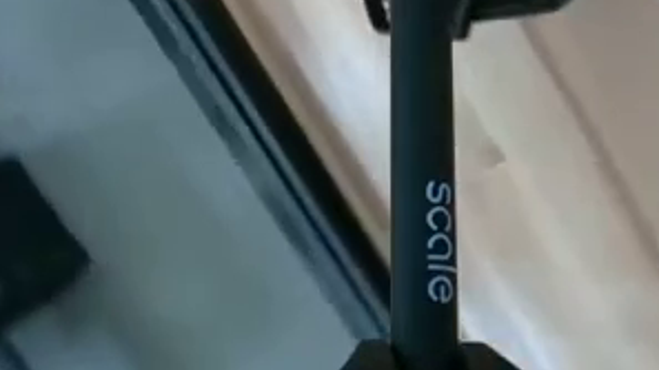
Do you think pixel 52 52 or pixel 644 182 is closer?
pixel 644 182

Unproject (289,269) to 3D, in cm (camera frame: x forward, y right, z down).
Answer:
(194.1, -10.6, 23.1)

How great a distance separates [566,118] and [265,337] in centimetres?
197.9

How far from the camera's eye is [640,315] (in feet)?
0.966

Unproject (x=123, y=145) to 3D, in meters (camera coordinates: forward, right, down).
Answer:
(2.167, -0.606, -0.113)

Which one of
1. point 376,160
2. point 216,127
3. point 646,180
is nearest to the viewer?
point 646,180

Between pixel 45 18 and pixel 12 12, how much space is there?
0.533 feet

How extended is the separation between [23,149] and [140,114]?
2.392 ft

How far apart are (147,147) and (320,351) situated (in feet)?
2.506

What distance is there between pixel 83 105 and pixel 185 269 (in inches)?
22.76

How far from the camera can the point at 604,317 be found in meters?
0.306

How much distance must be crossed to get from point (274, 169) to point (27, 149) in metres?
2.364

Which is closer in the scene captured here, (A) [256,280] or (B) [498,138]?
(B) [498,138]

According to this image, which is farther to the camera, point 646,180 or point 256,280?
point 256,280

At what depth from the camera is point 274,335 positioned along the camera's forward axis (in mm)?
2133

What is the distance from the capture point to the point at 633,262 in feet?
0.940

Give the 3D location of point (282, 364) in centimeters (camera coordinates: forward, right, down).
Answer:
(217.6, -14.2, 55.3)

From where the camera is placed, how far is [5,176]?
8.442 ft

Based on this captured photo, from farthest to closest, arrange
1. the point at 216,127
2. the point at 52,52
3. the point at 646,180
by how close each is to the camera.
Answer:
1. the point at 52,52
2. the point at 216,127
3. the point at 646,180

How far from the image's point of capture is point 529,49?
277 mm

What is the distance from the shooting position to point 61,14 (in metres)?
2.056

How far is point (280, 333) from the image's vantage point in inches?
83.09

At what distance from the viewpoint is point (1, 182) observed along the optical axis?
2.551 meters
